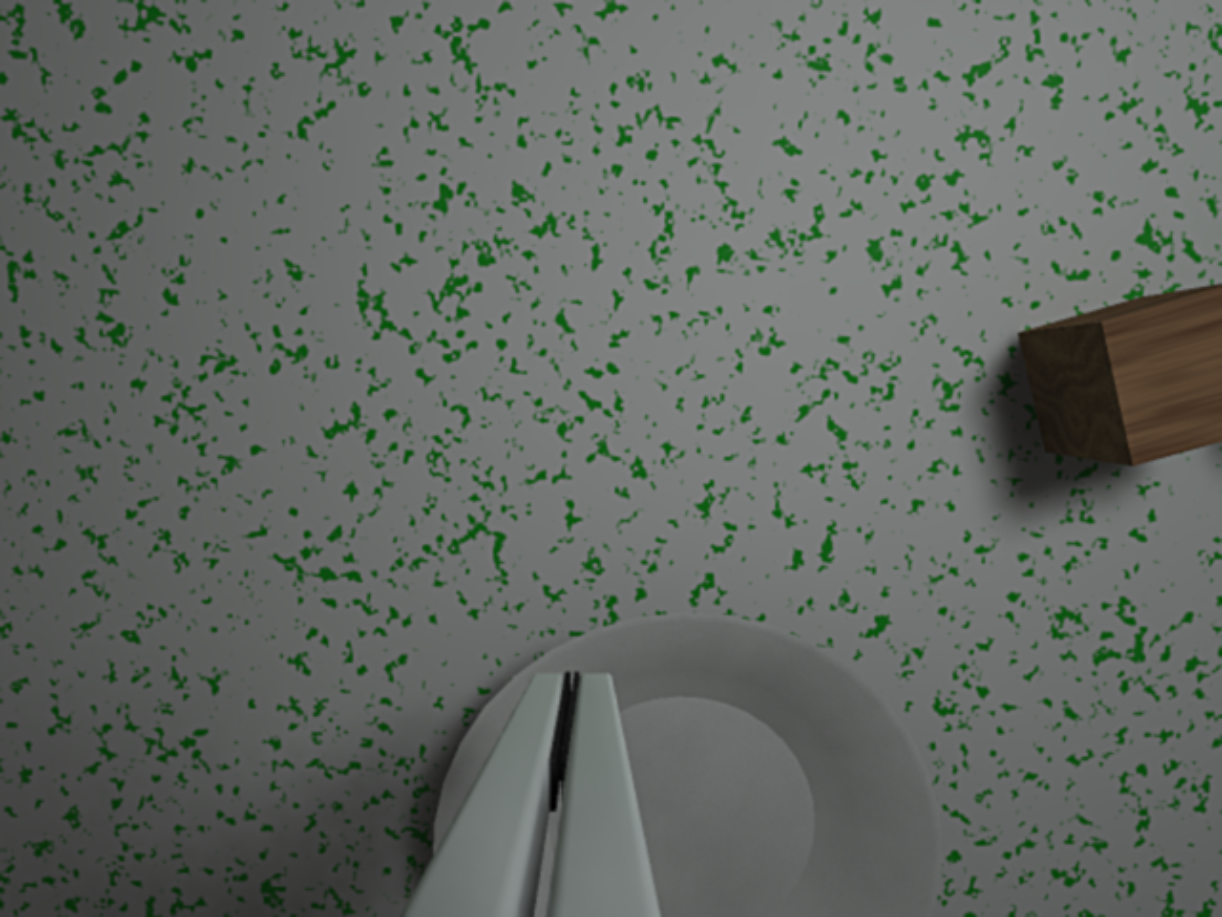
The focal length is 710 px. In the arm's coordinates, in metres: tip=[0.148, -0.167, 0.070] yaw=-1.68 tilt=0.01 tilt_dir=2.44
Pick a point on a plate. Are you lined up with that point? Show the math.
Plate: at (747, 772)
Where the gripper would land: (590, 576)
Error right in the picture ≈ 0.055 m
Error up in the picture ≈ -0.069 m
Picture right, in the arm's axes = (cos(yaw), sin(yaw)) = (cos(-1.68), sin(-1.68)) = (-0.109, -0.994)
Picture up, in the arm's axes = (-sin(yaw), cos(yaw)) = (0.994, -0.109)
Move = error right × picture right + error up × picture up = 0.055 × (-0.109, -0.994) + (-0.069) × (0.994, -0.109) = (-0.075, -0.047) m
New position = tip + move = (0.148, -0.167) + (-0.075, -0.047) = (0.073, -0.214) m
Length of the move = √((-0.075)² + (-0.047)²) = 0.089 m
Lined up (within 0.02 m)? 0.089 ≥ 0.02, so no
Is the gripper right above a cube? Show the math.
Cube: at (1131, 377)
Where the gripper would land: (590, 576)
Error right in the picture ≈ 0.152 m
Error up in the picture ≈ 0.069 m
Picture right, in the arm's axes = (cos(yaw), sin(yaw)) = (cos(-1.68), sin(-1.68)) = (-0.109, -0.994)
Picture up, in the arm's axes = (-sin(yaw), cos(yaw)) = (0.994, -0.109)
Move = error right × picture right + error up × picture up = 0.152 × (-0.109, -0.994) + 0.069 × (0.994, -0.109) = (0.052, -0.159) m
New position = tip + move = (0.148, -0.167) + (0.052, -0.159) = (0.200, -0.326) m
Length of the move = √(0.052² + (-0.159)²) = 0.167 m
Lined up (within 0.02 m)? 0.167 ≥ 0.02, so no
